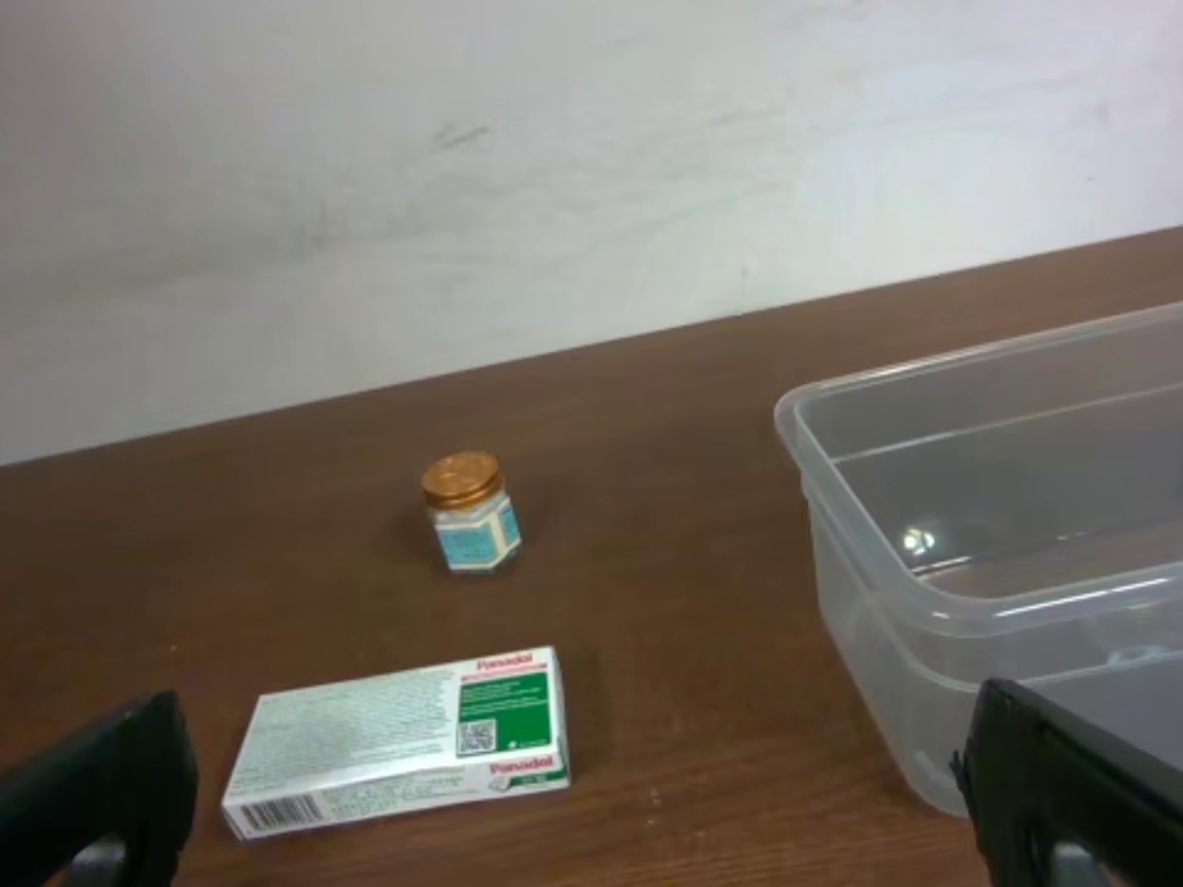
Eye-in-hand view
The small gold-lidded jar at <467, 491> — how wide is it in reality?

Roughly 3.7 cm

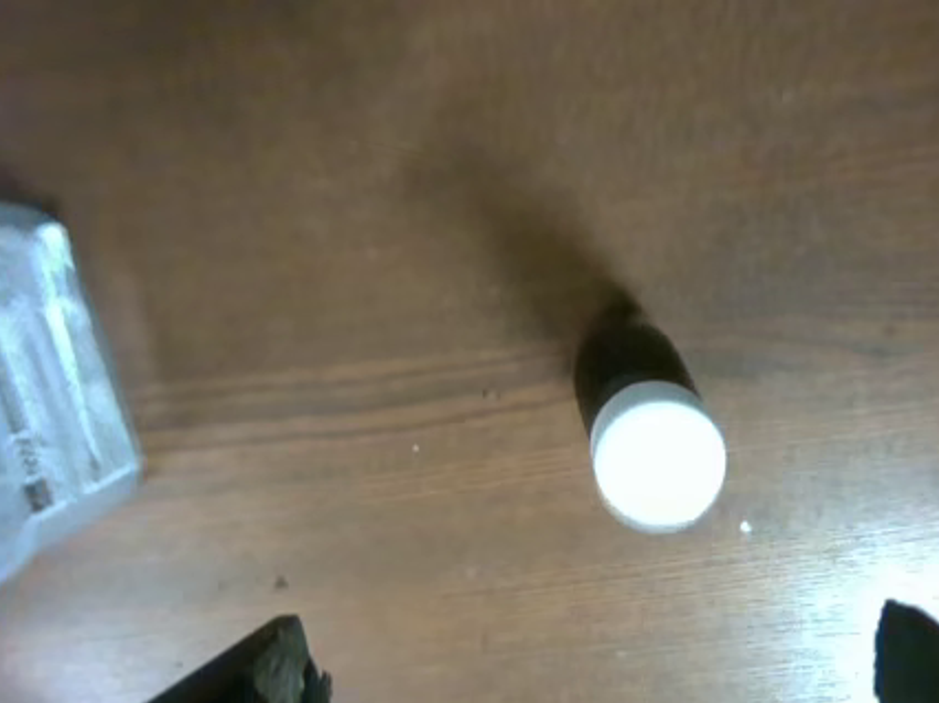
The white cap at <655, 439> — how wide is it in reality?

Roughly 3.0 cm

